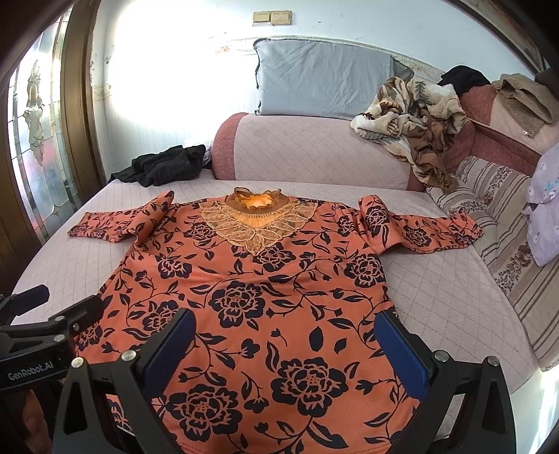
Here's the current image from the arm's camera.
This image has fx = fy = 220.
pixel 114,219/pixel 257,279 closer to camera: Pixel 257,279.
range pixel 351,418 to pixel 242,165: 0.728 meters.
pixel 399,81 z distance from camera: 0.577 meters.
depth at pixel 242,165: 0.690 meters.
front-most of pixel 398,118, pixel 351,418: Pixel 351,418.
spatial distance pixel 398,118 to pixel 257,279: 0.739 meters.
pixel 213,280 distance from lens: 0.315 meters.
